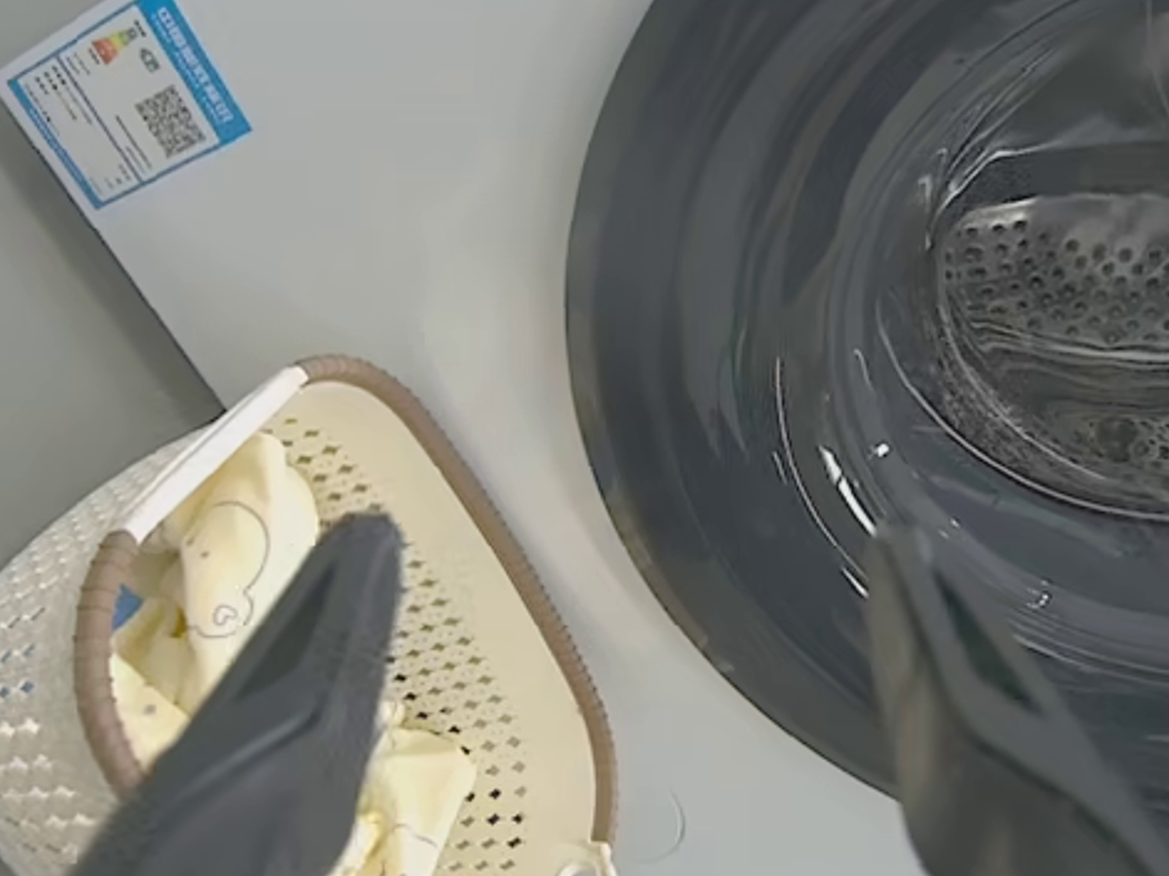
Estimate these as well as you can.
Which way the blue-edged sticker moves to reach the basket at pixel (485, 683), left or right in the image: right.
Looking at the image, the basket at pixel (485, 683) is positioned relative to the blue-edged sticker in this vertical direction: down.
